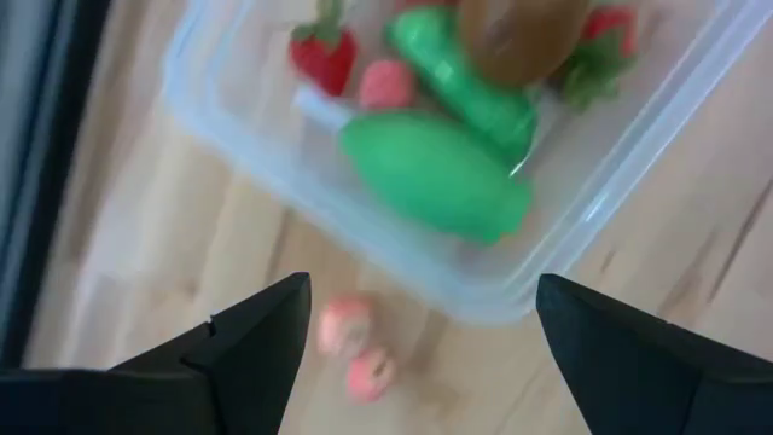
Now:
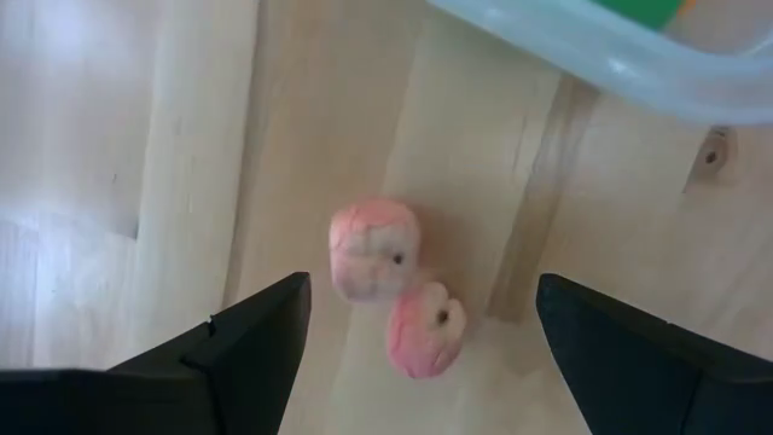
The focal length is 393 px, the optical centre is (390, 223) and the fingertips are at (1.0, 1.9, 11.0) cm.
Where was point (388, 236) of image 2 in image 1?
[354, 324]
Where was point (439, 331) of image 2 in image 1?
[377, 378]
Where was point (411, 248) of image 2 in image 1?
[366, 329]
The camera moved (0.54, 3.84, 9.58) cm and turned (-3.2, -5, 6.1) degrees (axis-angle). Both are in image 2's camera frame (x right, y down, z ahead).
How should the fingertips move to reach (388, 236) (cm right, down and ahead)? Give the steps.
In image 1: (354, 324)
Lens distortion: small
Corrected for the turn = (354, 324) rotated by (3.2, 5, -6.1) degrees = (398, 302)
Shift in y = 302 − 236 = 66 px
Pixels from centre = 302 − 223 = 79 px
Depth = (focal length × move down − pixels from centre × move ahead) / shift = (393 × 3.84 − 79 × 9.58) / 66 = (1509.12 − 756.82) / 66 = 752.3 / 66 = 11.4 cm
Right of the camera = (x − centre x) × depth / focal length = (388 − 390) × 11.4 / 393 = -0.1 cm
Down from the camera = (y − centre y) × depth / focal length = (236 − 223) × 11.4 / 393 = 0.4 cm
Offset = (right, down, depth) − fingertips = (-0.1, 0.4, 11.4) − (1.0, 1.9, 11.0) = (-1.1, -1.5, 0.4) cm
If I closed now, would that point be between the fingertips? maybe
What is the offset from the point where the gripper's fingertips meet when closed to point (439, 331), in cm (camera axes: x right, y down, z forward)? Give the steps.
In image 1: (377, 378)
Lens distortion: small, but the parallax is too slight for a reliable depth
Depth by eye ≈ 12.8 cm
Right of the camera = (x − centre x) × depth / focal length = (439 − 390) × 12.8 / 393 = 1.6 cm
Down from the camera = (y − centre y) × depth / focal length = (331 − 223) × 12.8 / 393 = 3.5 cm
Offset = (right, down, depth) − fingertips = (1.6, 3.5, 12.8) − (1.0, 1.9, 11.0) = (0.6, 1.6, 1.8) cm
If I closed now, would that point be between the fingertips? no
